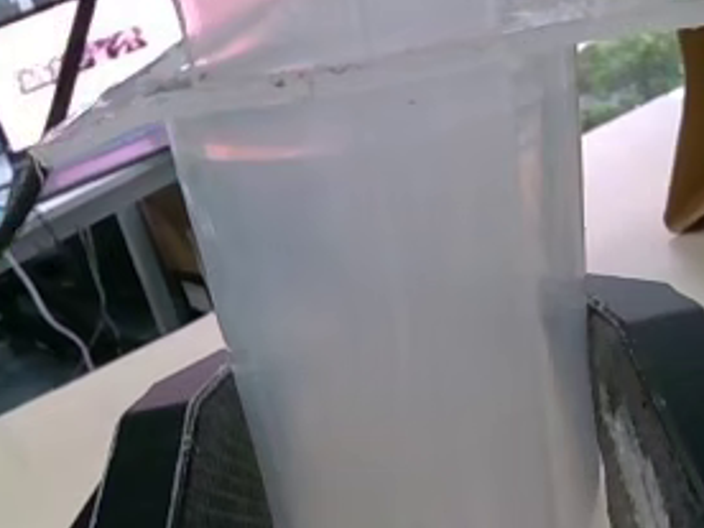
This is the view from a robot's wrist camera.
Taking depth into account, the barrel at <394, 434> and point <271, 417> are one centimetre apart.
Seen from the camera, the barrel at <394, 434> lies at a depth of eight centimetres.
Point <320, 320> appears at a camera distance of eight centimetres.
The estimated depth of point <404, 376> from the camera is eight centimetres.
